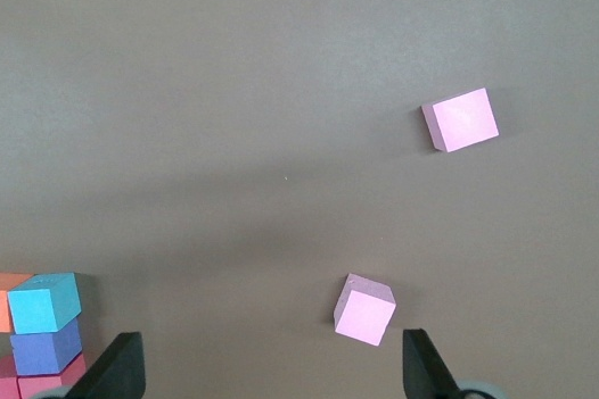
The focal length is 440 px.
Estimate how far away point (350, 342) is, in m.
0.622
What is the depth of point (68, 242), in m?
0.622
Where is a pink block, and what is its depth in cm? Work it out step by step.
Location: (364, 307)
Edge pixels: (355, 337), (374, 281)
Size in the image = √((374 - 355)² + (337 - 281)²) = 59 px
Actual size ≈ 7.6 cm
Distance = focal length · actual size / size in the image = 440 · 7.6 / 59 = 56.7 cm
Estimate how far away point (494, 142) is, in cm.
56.9
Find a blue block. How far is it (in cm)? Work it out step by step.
Location: (46, 301)
Edge pixels: (40, 276), (49, 331)
Size in the image = √((49 - 40)² + (331 - 276)²) = 56 px
Actual size ≈ 7.7 cm
Distance = focal length · actual size / size in the image = 440 · 7.7 / 56 = 60.5 cm
